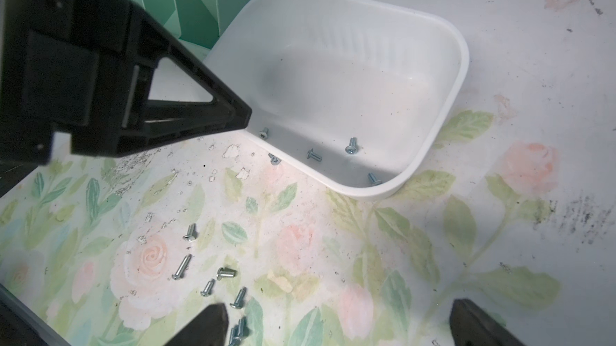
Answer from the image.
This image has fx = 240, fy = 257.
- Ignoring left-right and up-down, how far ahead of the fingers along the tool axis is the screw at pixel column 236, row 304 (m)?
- 0.088 m.
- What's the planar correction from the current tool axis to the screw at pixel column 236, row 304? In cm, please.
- Left 9.1 cm, then down 11.8 cm.
